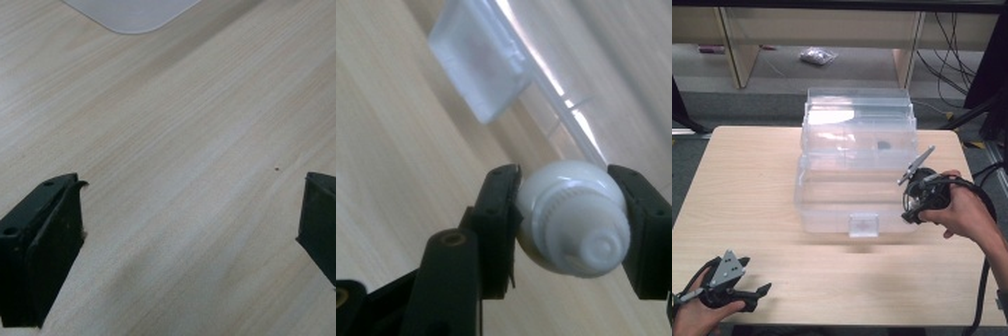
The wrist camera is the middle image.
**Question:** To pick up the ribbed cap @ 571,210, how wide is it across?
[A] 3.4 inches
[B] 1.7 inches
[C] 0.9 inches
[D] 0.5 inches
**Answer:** C

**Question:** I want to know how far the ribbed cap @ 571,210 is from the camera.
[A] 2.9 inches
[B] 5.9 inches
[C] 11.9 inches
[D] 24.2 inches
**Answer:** A

